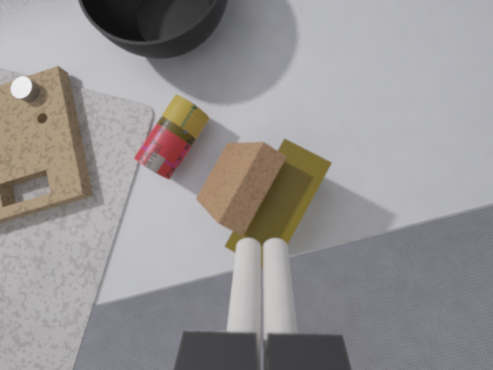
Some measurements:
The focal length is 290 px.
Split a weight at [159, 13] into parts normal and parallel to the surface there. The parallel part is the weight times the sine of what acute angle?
0 deg
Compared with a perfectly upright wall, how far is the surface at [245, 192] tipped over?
62 deg
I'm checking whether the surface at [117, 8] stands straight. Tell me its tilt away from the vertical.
38 deg
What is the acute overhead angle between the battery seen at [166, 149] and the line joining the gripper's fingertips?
58 deg
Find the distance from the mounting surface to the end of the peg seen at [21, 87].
1 centimeter
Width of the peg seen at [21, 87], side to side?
2 centimeters
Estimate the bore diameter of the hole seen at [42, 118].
1 centimeter
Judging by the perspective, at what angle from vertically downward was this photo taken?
9 deg
